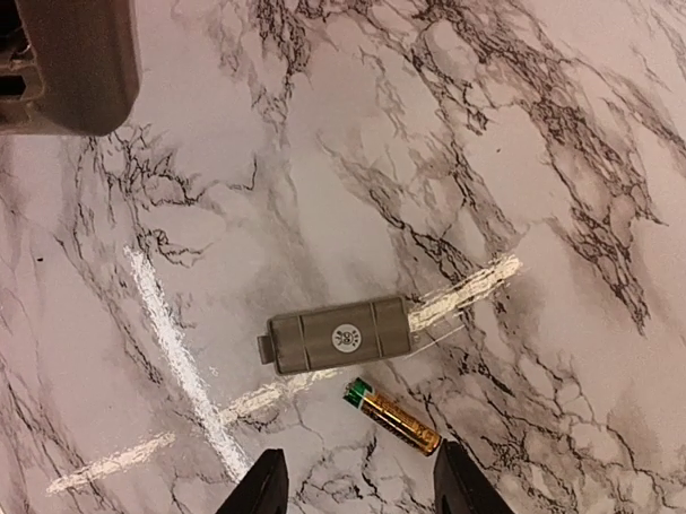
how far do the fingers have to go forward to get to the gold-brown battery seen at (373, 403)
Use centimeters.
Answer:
4.2
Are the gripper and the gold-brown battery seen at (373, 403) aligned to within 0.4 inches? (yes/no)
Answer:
No
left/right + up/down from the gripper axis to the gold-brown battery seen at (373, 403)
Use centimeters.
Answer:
right by 0.6 and down by 2.1
